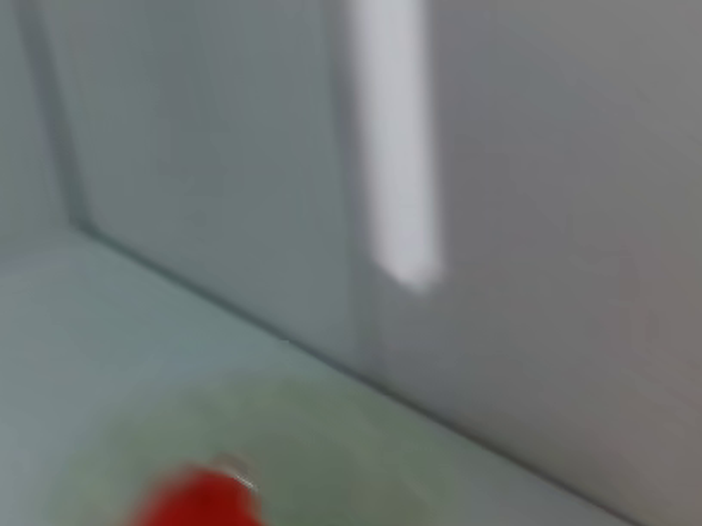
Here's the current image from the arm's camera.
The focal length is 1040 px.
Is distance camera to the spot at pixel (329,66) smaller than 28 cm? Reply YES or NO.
NO
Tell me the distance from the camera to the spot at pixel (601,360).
57.1 cm
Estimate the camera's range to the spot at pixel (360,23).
61.7 cm
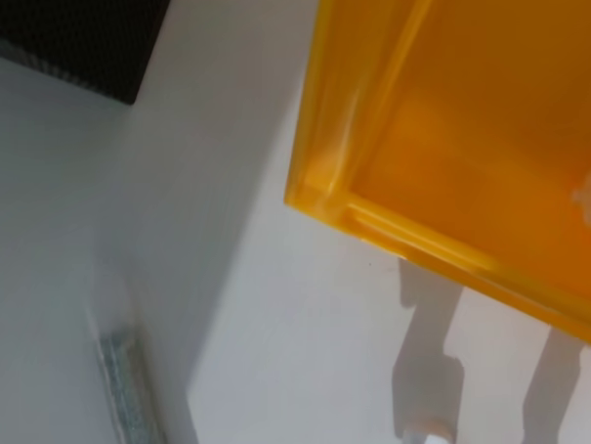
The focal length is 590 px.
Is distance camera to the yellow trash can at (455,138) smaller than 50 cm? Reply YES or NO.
YES
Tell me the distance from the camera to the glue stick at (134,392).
19.4 cm
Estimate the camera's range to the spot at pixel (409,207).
19.0 cm
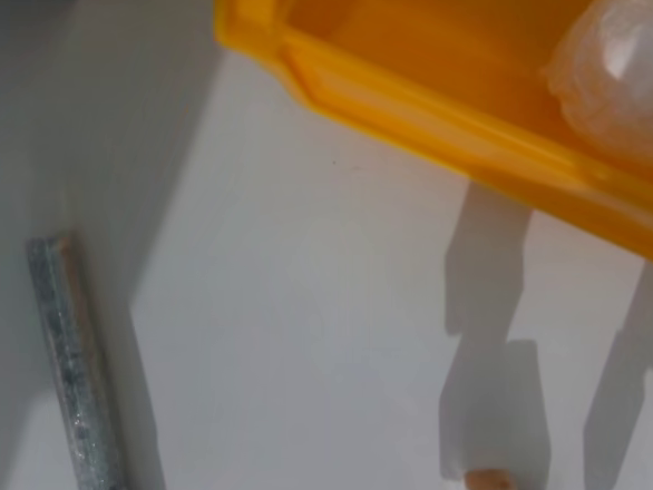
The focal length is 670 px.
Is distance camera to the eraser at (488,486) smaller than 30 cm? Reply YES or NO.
YES
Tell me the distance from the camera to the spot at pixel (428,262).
20.2 cm
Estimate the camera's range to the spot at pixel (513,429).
19.7 cm
